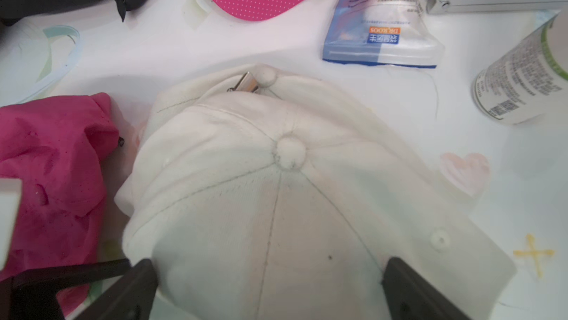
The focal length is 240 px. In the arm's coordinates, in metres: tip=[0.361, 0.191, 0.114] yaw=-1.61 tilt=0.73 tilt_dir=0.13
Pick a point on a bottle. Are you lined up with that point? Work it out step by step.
Bottle: at (530, 67)
Going straight down, the gripper lands at: (289, 232)
Offset right in the picture ≈ 0.154 m
Offset up in the picture ≈ 0.100 m
Picture right, in the arm's axes = (cos(yaw), sin(yaw)) = (cos(-1.61), sin(-1.61)) = (-0.039, -0.999)
Picture up, in the arm's axes = (-sin(yaw), cos(yaw)) = (0.999, -0.039)
Move = offset right × picture right + offset up × picture up = 0.154 × (-0.039, -0.999) + 0.100 × (0.999, -0.039) = (0.094, -0.158) m
New position = tip + move = (0.361, 0.191) + (0.094, -0.158) = (0.455, 0.033) m
Distance to move = √(0.094² + (-0.158)²) = 0.184 m
Lined up (within 0.02 m)? 0.184 ≥ 0.02, so no
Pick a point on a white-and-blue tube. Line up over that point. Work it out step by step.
White-and-blue tube: at (382, 2)
Going straight down, the gripper lands at: (289, 232)
Offset right in the picture ≈ 0.082 m
Offset up in the picture ≈ 0.175 m
Picture right, in the arm's axes = (cos(yaw), sin(yaw)) = (cos(-1.61), sin(-1.61)) = (-0.039, -0.999)
Picture up, in the arm's axes = (-sin(yaw), cos(yaw)) = (0.999, -0.039)
Move = offset right × picture right + offset up × picture up = 0.082 × (-0.039, -0.999) + 0.175 × (0.999, -0.039) = (0.172, -0.089) m
New position = tip + move = (0.361, 0.191) + (0.172, -0.089) = (0.533, 0.102) m
Distance to move = √(0.172² + (-0.089)²) = 0.194 m
Already lined up (within 0.02 m)? 0.194 ≥ 0.02, so no
